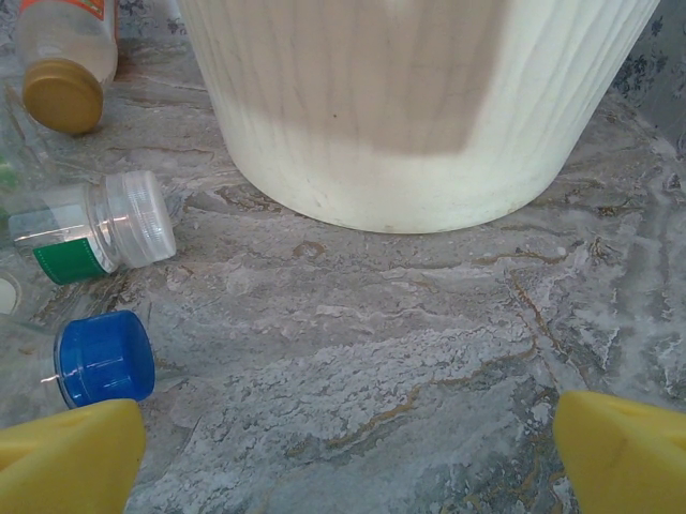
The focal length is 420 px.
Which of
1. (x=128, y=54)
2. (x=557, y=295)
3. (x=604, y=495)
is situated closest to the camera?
(x=604, y=495)

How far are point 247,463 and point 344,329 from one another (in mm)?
62

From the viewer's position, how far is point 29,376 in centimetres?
16.2

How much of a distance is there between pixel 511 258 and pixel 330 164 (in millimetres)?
98

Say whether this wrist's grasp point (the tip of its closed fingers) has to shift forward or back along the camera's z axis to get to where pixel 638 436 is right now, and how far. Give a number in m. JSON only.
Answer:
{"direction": "back", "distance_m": 0.025}

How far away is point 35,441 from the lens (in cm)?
7.1

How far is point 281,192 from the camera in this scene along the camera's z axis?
213 mm

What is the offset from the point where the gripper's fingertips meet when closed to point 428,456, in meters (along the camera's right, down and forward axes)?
(0.028, 0.033, 0.050)

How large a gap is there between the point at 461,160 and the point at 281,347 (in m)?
0.11

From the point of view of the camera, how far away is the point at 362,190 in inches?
7.39

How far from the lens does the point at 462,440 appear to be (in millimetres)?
147

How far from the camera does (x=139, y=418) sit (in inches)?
3.70

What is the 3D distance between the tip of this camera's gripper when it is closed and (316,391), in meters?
0.07

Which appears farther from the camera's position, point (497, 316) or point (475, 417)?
point (497, 316)

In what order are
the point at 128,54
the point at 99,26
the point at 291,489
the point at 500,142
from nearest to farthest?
1. the point at 291,489
2. the point at 500,142
3. the point at 99,26
4. the point at 128,54

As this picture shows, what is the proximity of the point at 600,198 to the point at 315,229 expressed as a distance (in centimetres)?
15.8

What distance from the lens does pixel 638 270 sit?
0.645ft

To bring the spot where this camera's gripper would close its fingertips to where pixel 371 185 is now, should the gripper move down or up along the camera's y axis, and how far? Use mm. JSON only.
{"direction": "up", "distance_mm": 67}

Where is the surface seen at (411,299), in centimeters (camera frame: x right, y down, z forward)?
(2.9, 1.9, 18.6)

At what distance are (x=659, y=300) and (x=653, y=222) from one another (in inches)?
2.11

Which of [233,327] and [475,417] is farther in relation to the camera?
[233,327]

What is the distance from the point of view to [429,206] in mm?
192

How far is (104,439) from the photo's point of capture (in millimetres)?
80

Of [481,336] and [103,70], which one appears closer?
[481,336]

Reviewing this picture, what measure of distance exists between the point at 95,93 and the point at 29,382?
0.17m

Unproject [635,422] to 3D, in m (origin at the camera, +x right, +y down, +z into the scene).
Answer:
(0.051, 0.029, 0.073)

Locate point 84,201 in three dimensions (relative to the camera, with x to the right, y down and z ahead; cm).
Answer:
(-10.4, -2.2, 16.5)
